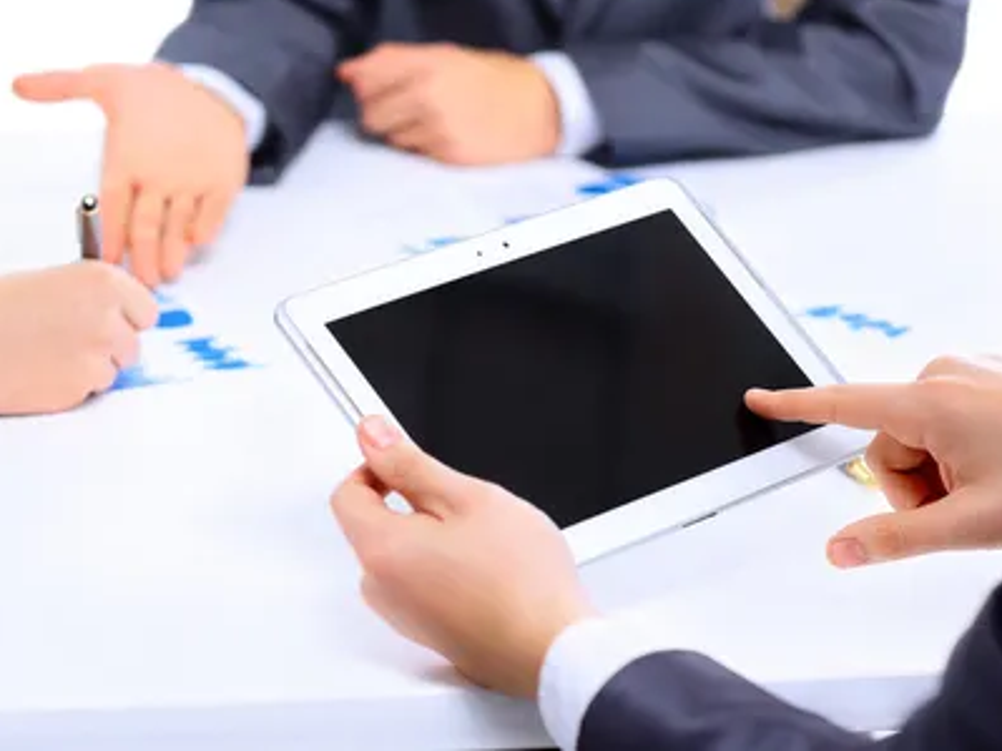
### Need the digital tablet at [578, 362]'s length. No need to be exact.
0.3m

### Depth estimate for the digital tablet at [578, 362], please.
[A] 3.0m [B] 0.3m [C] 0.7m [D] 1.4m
D

